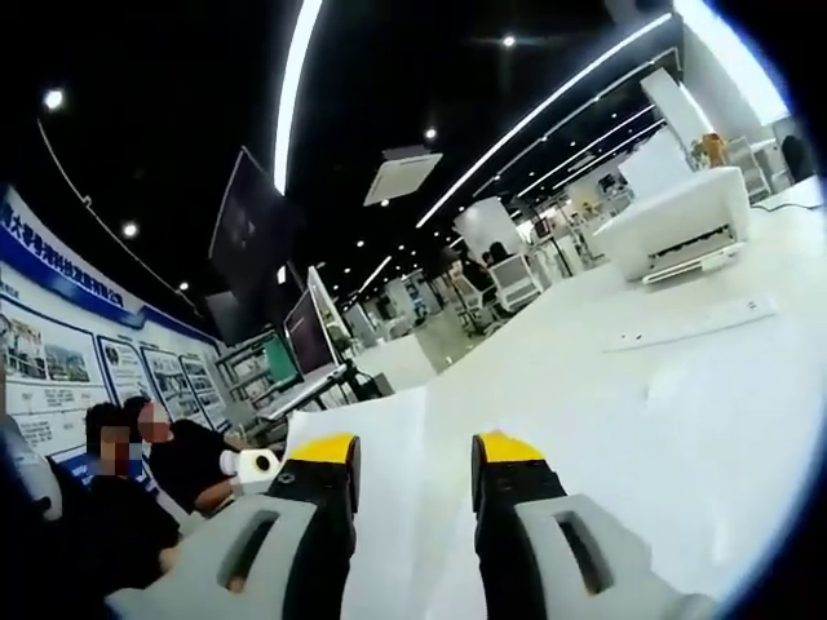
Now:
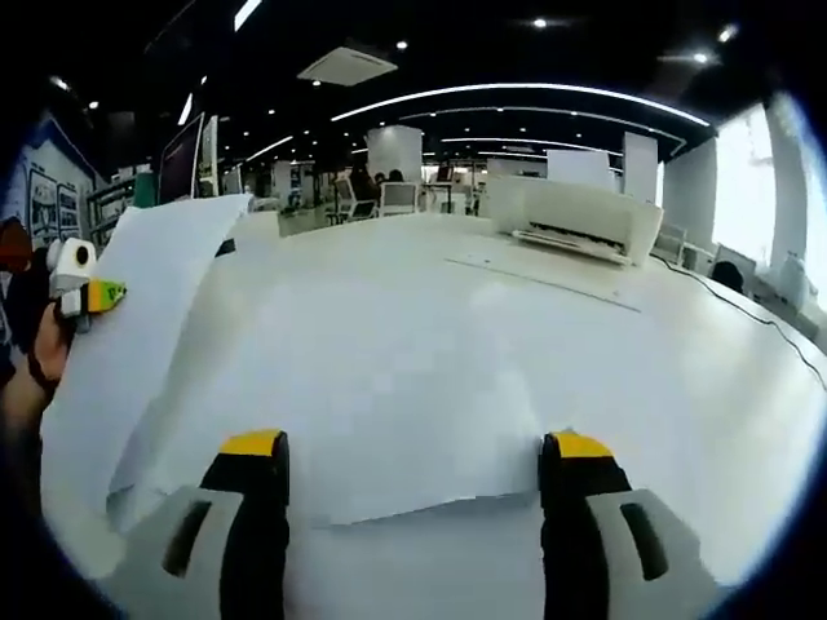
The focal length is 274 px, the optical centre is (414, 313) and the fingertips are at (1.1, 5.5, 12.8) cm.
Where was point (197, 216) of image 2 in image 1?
[382, 414]
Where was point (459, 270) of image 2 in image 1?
[624, 360]
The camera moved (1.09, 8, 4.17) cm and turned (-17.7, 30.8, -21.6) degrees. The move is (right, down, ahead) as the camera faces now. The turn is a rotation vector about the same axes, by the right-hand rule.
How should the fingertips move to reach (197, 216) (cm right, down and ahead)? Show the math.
Same point in image 1: (382, 414)
Lens distortion: too large to triangulate
Depth by eye ≈ 17.2 cm
Right of the camera ≈ -19.1 cm
Down from the camera ≈ -8.6 cm
Offset = (right, down, depth) - fingertips = (-19.1, -8.6, 17.2) - (1.1, 5.5, 12.8) = (-20.2, -14.1, 4.4) cm
Between the fingers? no
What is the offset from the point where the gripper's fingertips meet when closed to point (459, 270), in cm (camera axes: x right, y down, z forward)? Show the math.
Same point in image 1: (624, 360)
Lens distortion: too large to triangulate
Depth by eye ≈ 35.4 cm
Right of the camera ≈ 5.9 cm
Down from the camera ≈ -5.7 cm
Offset = (right, down, depth) - fingertips = (5.9, -5.7, 35.4) - (1.1, 5.5, 12.8) = (4.8, -11.2, 22.6) cm
Between the fingers? no
